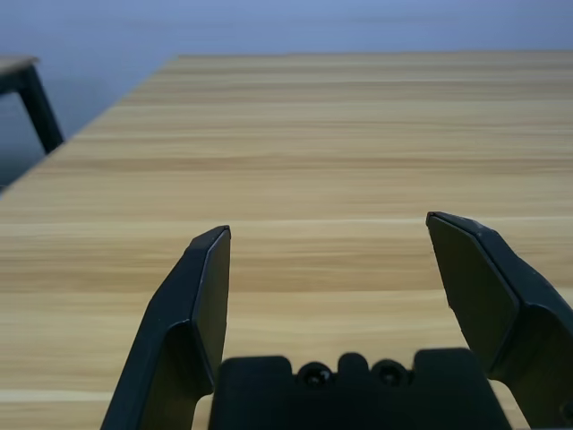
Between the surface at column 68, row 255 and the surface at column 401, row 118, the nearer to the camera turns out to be the surface at column 68, row 255.
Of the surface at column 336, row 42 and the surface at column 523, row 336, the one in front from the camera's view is the surface at column 523, row 336.
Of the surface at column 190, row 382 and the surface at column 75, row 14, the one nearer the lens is the surface at column 190, row 382.
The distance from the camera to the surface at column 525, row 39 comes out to 676 mm.
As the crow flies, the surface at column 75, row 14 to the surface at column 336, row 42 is 566 mm.
